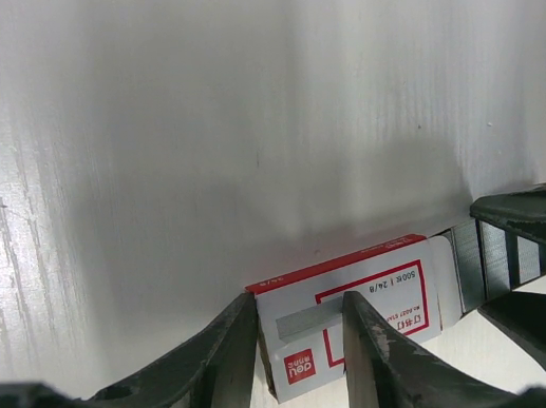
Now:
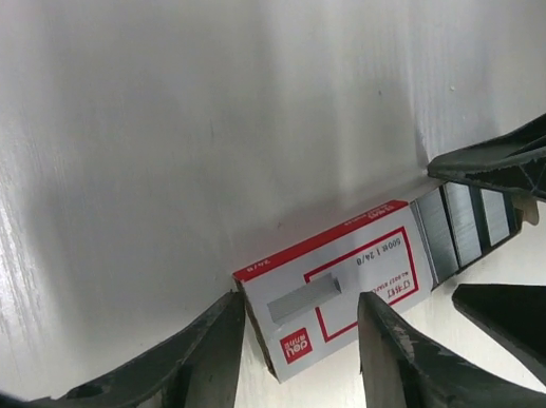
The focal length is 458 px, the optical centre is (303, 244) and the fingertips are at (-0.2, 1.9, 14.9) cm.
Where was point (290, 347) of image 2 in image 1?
[294, 367]
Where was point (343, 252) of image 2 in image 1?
[356, 278]
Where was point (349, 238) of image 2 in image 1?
[362, 265]
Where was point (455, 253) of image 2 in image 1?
[484, 285]
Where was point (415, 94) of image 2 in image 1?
[453, 127]
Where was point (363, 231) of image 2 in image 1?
[378, 260]
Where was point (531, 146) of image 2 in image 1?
out of view
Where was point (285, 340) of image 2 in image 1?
[289, 359]
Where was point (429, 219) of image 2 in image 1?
[461, 248]
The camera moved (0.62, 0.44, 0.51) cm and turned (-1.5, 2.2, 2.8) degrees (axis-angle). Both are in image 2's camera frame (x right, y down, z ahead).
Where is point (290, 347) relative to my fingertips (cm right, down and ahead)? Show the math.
In image 1: (294, 367)
Lens distortion: small
Without the rotation = (294, 367) rotated by (1.5, -2.2, -2.8) degrees = (282, 355)
Disparity in x = 282 - 290 = -8 px, too small to triangulate
Estimated depth: about 15.1 cm
Right of the camera = (x - centre x) * depth / focal length = (290 - 303) * 15.1 / 458 = -0.4 cm
Down from the camera = (y - centre y) * depth / focal length = (347 - 244) * 15.1 / 458 = 3.4 cm
From the fingertips = (right, down, depth) - fingertips = (-0.4, 3.4, 15.1) - (-0.2, 1.9, 14.9) = (-0.2, 1.5, 0.2) cm
Between the fingers? maybe
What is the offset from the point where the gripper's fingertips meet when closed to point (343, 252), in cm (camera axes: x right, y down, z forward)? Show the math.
In image 1: (356, 278)
Lens distortion: small
Without the rotation = (356, 278) rotated by (1.5, -2.2, -2.8) degrees = (339, 264)
Disparity in y = 264 - 252 = 12 px
Pixels from centre = 264 - 244 = 20 px
Depth = (focal length * move down - pixels from centre * move ahead) / disparity = (458 * 0.44 - 20 * 0.51) / 12 = (201.52 - 10.2) / 12 = 191.32 / 12 = 15.9 cm
Right of the camera = (x - centre x) * depth / focal length = (343 - 303) * 15.9 / 458 = 1.4 cm
Down from the camera = (y - centre y) * depth / focal length = (252 - 244) * 15.9 / 458 = 0.3 cm
From the fingertips = (right, down, depth) - fingertips = (1.4, 0.3, 15.9) - (-0.2, 1.9, 14.9) = (1.6, -1.6, 1.0) cm
Between the fingers? no
